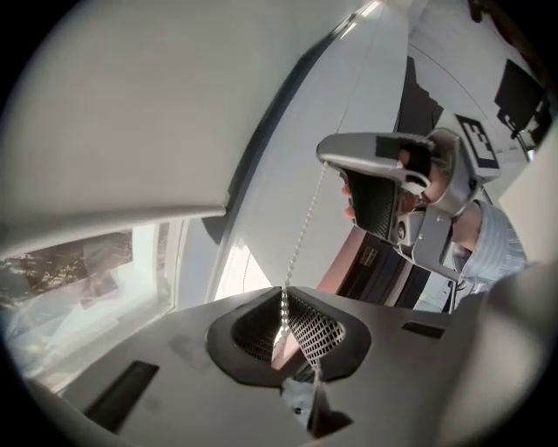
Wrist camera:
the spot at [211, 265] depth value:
30.4 cm
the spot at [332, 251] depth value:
27.2 cm
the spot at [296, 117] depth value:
25.0 cm
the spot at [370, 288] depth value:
30.6 cm
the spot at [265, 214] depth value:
29.0 cm
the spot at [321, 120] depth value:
24.1 cm
